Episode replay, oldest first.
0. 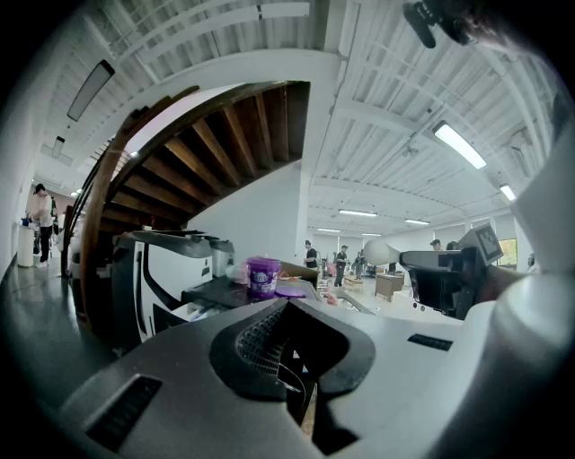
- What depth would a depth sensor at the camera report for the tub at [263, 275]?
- 0.58m
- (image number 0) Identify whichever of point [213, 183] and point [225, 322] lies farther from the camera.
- point [213, 183]
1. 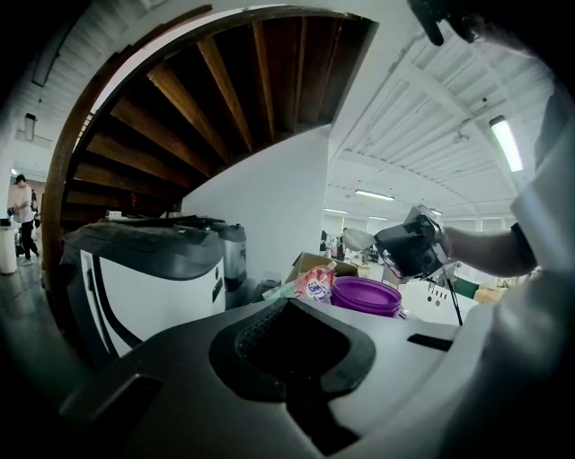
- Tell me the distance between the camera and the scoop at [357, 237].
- 0.22m
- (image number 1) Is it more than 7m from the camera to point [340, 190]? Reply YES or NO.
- NO
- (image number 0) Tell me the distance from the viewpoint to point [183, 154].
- 1.00m
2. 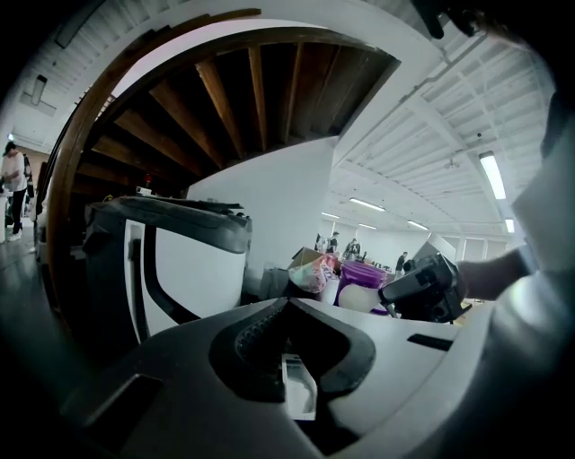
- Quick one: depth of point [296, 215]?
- 1.66m
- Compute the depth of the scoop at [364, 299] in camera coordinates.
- 0.16m
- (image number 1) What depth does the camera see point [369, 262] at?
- 4.77m
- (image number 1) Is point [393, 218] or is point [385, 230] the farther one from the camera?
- point [393, 218]
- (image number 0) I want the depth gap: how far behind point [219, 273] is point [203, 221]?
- 0.55m
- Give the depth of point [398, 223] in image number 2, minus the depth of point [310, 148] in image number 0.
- 2.65m
